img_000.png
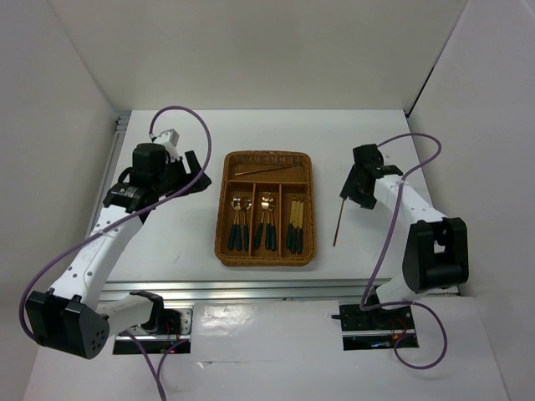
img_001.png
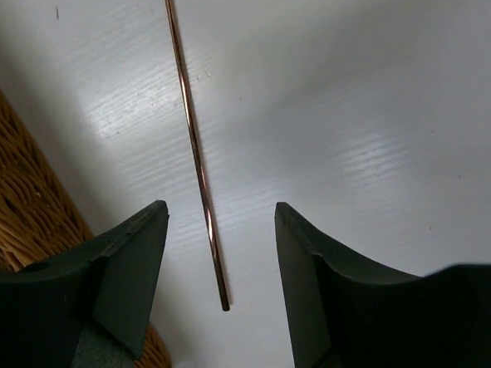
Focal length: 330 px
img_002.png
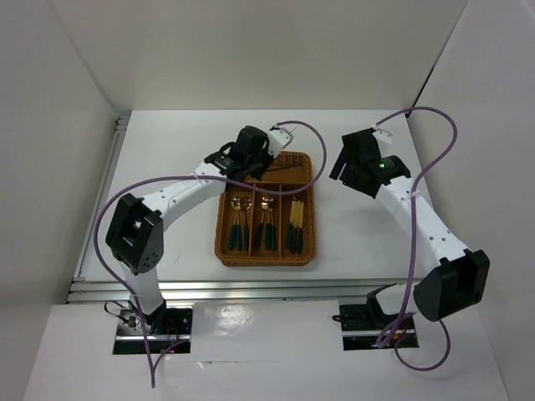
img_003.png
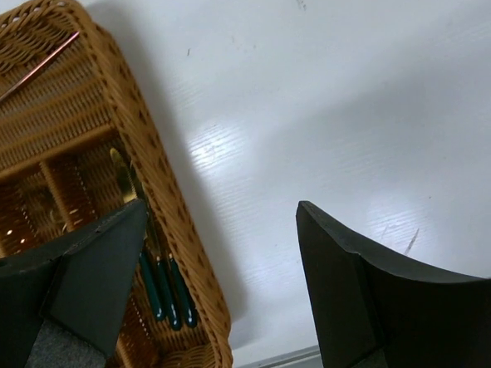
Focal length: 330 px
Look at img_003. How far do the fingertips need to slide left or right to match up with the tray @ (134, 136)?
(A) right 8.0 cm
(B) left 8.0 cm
(B) left 8.0 cm
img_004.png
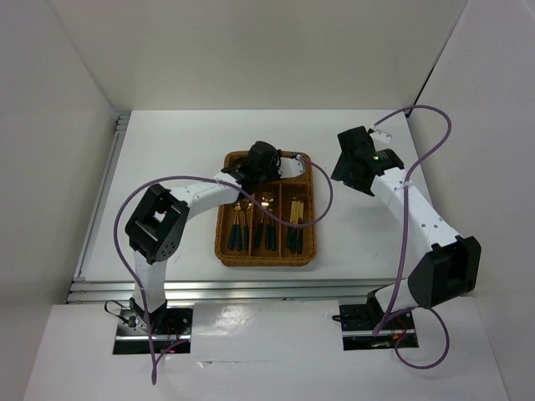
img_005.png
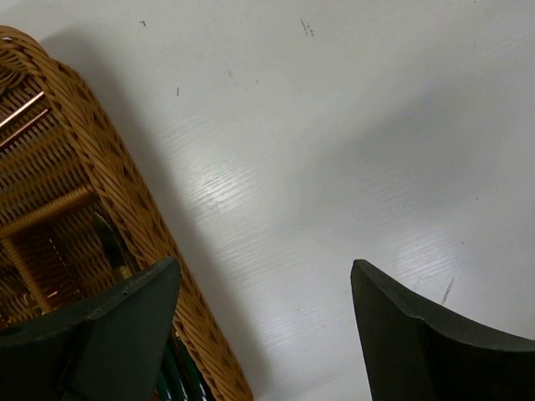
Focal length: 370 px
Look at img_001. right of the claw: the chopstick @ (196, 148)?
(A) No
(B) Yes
(A) No
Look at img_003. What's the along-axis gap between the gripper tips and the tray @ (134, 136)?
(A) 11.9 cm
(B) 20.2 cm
(A) 11.9 cm
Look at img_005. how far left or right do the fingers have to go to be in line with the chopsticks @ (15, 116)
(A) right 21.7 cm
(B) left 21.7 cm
(B) left 21.7 cm
